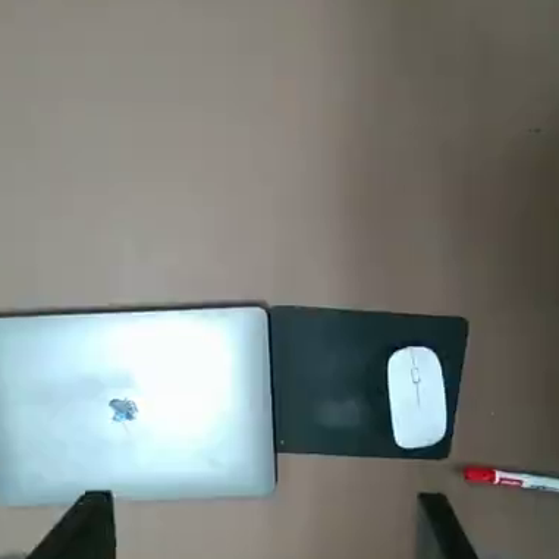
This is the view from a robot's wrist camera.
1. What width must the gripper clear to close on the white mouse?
6 cm
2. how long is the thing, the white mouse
11 cm
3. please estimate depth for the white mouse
58 cm
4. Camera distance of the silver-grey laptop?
59 cm
